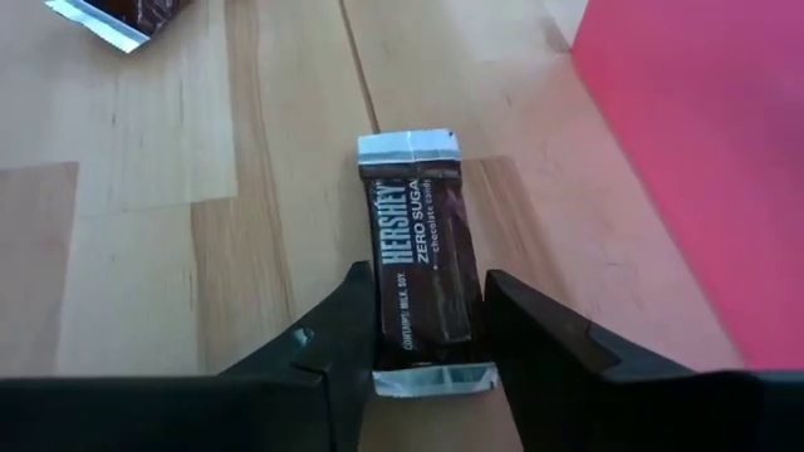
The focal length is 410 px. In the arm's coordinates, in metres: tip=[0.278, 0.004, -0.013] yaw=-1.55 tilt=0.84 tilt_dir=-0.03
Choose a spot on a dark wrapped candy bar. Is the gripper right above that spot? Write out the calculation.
Dark wrapped candy bar: at (421, 271)
Where the gripper would land: (438, 291)
Offset right in the image ≈ -0.005 m
Offset up in the image ≈ 0.003 m
Image right, in the arm's axes = (cos(yaw), sin(yaw)) = (cos(-1.55), sin(-1.55)) = (0.021, -1.000)
Image up, in the arm's axes = (-sin(yaw), cos(yaw)) = (1.000, 0.021)
Move = offset right · image right + offset up · image up = -0.005 · (0.021, -1.000) + 0.003 · (1.000, 0.021) = (0.003, 0.005) m
New position = tip + move = (0.278, 0.004) + (0.003, 0.005) = (0.281, 0.009) m
Distance to move = √(0.003² + 0.005²) = 0.006 m
Lined up (within 0.02 m)? 0.006 < 0.02, so yes
